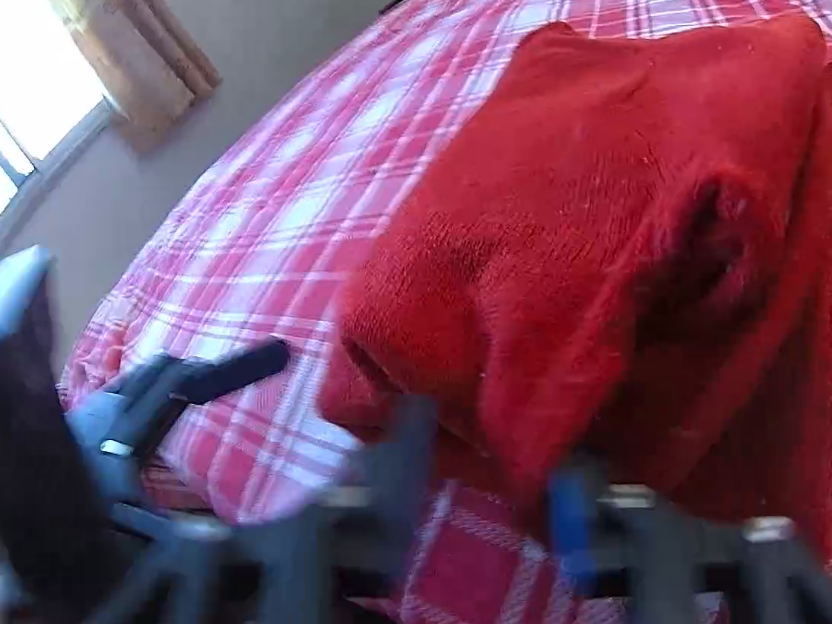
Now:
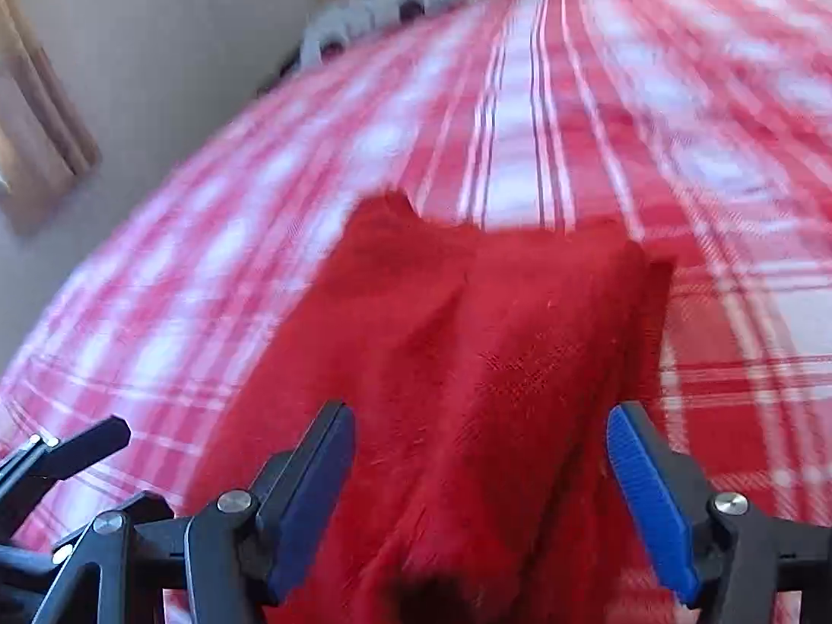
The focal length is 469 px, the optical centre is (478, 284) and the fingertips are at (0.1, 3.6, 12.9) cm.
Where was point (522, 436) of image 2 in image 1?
[761, 130]
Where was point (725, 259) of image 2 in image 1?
out of view
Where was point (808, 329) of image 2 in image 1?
out of view
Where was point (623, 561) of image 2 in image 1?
out of view
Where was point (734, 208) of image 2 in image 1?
out of view
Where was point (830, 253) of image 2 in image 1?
out of view
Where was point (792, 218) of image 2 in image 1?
out of view
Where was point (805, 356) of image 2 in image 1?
out of view
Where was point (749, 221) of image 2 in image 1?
out of view
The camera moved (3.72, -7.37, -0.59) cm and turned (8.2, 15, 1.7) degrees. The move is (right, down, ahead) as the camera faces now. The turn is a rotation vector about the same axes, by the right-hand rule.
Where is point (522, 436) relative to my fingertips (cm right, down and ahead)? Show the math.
Same point in image 1: (761, 130)
Lens distortion: too large to triangulate
Estimated depth: about 14.7 cm
Right of the camera: about 1.4 cm
Down from the camera: about 5.0 cm
Offset = (right, down, depth) - fingertips = (1.4, 5.0, 14.7) - (0.1, 3.6, 12.9) = (1.3, 1.4, 1.8) cm
Would the fingertips close on that exact spot? maybe
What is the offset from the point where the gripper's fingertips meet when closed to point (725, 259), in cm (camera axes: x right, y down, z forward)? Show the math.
Same point in image 1: out of view, so can't triangulate
Estimated depth: about 23.7 cm
Right of the camera: about 13.9 cm
Down from the camera: about -1.4 cm
Offset = (right, down, depth) - fingertips = (13.9, -1.4, 23.7) - (0.1, 3.6, 12.9) = (13.8, -5.0, 10.8) cm
Would the fingertips close on that exact spot? no
